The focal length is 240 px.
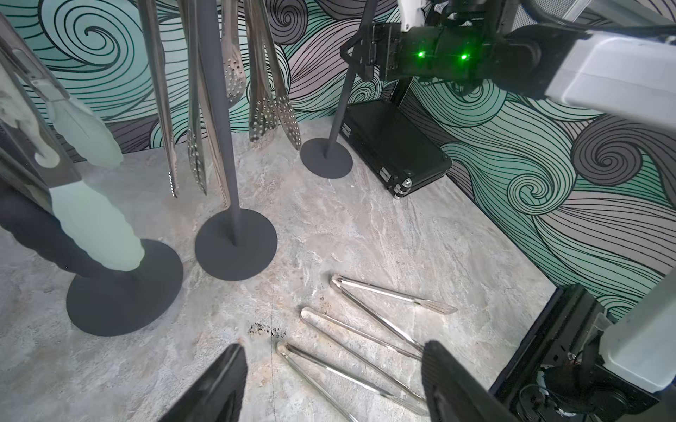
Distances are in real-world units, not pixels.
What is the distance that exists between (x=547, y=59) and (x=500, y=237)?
500mm

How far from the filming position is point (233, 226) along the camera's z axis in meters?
0.385

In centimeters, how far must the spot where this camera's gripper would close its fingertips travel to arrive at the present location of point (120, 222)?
19.6

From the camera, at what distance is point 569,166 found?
0.555m

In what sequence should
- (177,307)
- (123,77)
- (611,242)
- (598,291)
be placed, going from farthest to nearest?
(598,291)
(611,242)
(123,77)
(177,307)

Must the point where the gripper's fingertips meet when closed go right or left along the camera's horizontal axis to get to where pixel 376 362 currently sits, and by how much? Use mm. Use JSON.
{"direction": "right", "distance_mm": 69}

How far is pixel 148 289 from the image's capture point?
0.362m

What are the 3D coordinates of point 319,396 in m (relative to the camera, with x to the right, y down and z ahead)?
(-0.020, 0.246, 0.343)

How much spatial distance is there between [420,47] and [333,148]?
1.024 ft

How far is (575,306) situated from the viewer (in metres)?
0.559

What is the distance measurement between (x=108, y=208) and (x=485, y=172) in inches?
32.50

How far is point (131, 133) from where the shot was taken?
484mm

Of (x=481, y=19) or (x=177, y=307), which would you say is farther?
(x=177, y=307)

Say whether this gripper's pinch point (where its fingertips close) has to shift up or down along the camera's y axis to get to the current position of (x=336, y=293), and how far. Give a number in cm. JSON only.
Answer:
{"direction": "down", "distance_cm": 8.4}

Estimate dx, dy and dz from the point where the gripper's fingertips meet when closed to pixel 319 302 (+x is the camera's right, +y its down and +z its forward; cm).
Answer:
(-2.5, 9.3, 32.3)

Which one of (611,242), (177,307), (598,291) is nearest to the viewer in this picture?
(177,307)

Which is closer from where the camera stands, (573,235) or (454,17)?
(454,17)

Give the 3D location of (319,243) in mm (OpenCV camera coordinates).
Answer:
(-30, 53, 484)

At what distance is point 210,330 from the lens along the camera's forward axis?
1.164 feet

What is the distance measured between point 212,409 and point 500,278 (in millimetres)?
648

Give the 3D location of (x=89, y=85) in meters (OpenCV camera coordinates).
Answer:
(-0.415, -0.208, 0.402)

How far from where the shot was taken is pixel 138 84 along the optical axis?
17.28 inches

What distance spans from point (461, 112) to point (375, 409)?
0.741m

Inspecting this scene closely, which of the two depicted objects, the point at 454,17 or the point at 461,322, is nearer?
the point at 454,17

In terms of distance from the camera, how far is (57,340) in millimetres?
307

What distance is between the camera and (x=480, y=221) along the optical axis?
64.3 centimetres

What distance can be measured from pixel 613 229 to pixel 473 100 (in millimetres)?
432
